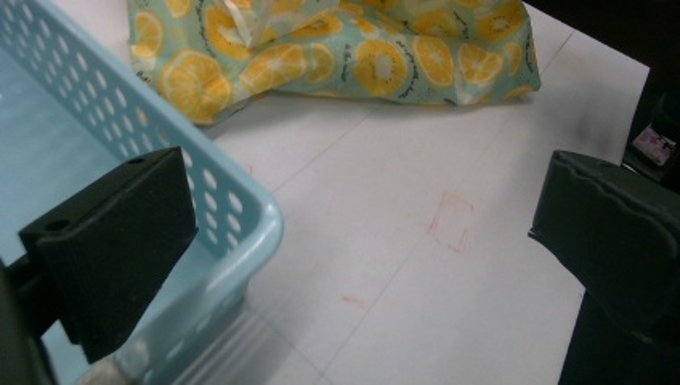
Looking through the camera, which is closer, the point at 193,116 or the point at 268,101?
the point at 193,116

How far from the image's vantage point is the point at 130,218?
2.55 inches

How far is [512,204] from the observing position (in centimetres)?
26.8

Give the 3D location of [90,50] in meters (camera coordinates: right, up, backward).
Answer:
(-0.108, 0.062, -0.149)

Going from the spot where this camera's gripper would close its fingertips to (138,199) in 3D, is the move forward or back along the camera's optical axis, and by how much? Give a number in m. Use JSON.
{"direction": "back", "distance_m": 0.041}

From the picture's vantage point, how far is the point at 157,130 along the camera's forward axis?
148 mm

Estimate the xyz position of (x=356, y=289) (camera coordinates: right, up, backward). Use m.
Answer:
(0.010, -0.056, -0.202)

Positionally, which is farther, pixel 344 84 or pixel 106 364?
pixel 344 84

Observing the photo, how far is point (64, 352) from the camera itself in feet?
0.49

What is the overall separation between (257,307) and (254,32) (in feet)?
0.59

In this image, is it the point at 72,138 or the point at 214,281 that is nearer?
the point at 214,281

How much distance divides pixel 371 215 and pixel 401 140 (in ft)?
0.26

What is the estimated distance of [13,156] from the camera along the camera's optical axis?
19.6cm

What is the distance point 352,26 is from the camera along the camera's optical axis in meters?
0.27

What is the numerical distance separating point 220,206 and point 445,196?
0.17 meters

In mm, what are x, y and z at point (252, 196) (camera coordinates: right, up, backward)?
(-31, -1, -125)

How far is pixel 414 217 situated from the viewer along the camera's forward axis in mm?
240

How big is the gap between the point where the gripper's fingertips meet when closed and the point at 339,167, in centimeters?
14.3

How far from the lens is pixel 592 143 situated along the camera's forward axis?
33.8cm

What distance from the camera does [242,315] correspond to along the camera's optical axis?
181 millimetres

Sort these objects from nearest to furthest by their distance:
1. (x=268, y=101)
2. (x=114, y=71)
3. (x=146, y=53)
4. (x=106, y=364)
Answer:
1. (x=106, y=364)
2. (x=114, y=71)
3. (x=146, y=53)
4. (x=268, y=101)

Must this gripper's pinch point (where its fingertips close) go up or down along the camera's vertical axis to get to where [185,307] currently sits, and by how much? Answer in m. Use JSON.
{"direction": "down", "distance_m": 0.038}

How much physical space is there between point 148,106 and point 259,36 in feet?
0.42

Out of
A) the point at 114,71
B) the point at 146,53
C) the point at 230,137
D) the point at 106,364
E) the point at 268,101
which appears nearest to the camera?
the point at 106,364

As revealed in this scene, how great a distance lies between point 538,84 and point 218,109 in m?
0.30

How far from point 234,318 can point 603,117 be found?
41.2 cm

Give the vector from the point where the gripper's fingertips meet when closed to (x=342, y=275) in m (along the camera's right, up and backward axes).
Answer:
(-0.003, -0.053, -0.098)
